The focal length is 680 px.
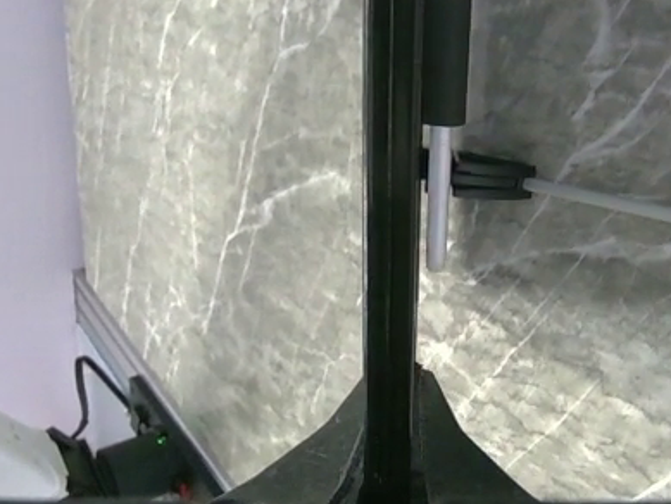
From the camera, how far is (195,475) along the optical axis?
0.62 meters

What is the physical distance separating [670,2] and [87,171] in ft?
2.10

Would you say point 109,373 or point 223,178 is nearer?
point 223,178

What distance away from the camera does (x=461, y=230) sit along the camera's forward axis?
0.956 ft

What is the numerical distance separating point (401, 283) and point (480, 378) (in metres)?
0.22

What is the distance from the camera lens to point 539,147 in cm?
24.9

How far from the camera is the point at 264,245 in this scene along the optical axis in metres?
0.44

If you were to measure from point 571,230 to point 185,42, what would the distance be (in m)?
0.33

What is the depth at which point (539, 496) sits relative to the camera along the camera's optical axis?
10.98 inches

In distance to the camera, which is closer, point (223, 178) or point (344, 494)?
point (344, 494)

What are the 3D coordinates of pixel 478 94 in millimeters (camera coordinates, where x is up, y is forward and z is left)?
(63, 271, -58)

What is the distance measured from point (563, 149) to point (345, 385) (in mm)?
207

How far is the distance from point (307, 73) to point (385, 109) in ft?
0.94

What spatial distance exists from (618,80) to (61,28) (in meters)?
0.65

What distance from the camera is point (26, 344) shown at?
866mm

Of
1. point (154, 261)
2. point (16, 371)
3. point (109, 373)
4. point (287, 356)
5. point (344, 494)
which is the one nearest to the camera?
point (344, 494)

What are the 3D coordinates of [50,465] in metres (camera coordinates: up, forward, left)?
(-0.167, 0.550, 0.220)

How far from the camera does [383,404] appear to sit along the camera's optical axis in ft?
0.31

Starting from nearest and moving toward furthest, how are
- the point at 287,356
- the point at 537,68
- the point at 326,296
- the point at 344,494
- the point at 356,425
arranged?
the point at 344,494 < the point at 356,425 < the point at 537,68 < the point at 326,296 < the point at 287,356

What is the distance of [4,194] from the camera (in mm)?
772

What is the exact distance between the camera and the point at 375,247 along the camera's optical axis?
9.5 centimetres

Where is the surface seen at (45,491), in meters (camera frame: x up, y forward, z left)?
(-0.180, 0.527, 0.215)

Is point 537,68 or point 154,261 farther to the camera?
point 154,261
